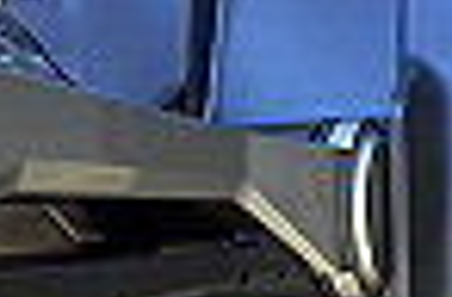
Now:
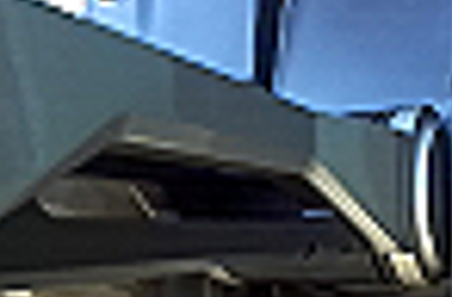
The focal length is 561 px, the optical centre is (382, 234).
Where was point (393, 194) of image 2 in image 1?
[330, 214]
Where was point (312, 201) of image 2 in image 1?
[245, 223]
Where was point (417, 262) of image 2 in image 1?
[356, 278]
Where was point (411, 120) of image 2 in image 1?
[350, 136]
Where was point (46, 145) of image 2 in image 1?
out of view
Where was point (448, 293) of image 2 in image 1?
out of view
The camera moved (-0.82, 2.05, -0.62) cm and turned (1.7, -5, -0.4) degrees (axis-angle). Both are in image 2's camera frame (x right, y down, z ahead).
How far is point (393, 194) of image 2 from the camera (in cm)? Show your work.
Match in image 1: (330, 214)
Lens distortion: small
Without the rotation = (330, 214) rotated by (-1.7, 5, 0.4) degrees = (379, 231)
Shift in y = 231 − 194 = 37 px
Pixels from centre = 231 − 234 = -3 px
Depth = (focal length × move down − pixels from centre × move ahead) / shift = (561 × 2.05 − (-3) × (-0.62)) / 37 = (1150.05 − 1.86) / 37 = 1148.19 / 37 = 31.0 cm
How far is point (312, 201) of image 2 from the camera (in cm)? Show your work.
Match in image 1: (245, 223)
Lens distortion: small
Without the rotation = (245, 223) rotated by (-1.7, 5, 0.4) degrees = (296, 239)
Shift in y = 239 − 201 = 38 px
Pixels from centre = 239 − 234 = 5 px
Depth = (focal length × move down − pixels from centre × move ahead) / shift = (561 × 2.05 − 5 × (-0.62)) / 38 = (1150.05 − (-3.1)) / 38 = 1153.15 / 38 = 30.3 cm
